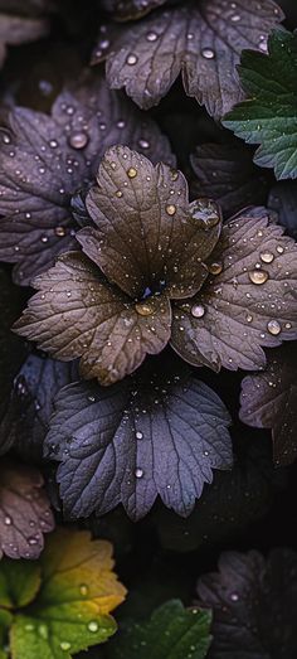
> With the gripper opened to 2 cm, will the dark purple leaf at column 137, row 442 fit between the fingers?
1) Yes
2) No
2
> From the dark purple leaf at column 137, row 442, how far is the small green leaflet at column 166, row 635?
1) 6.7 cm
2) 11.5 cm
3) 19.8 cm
1
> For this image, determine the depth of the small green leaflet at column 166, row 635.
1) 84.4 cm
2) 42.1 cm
2
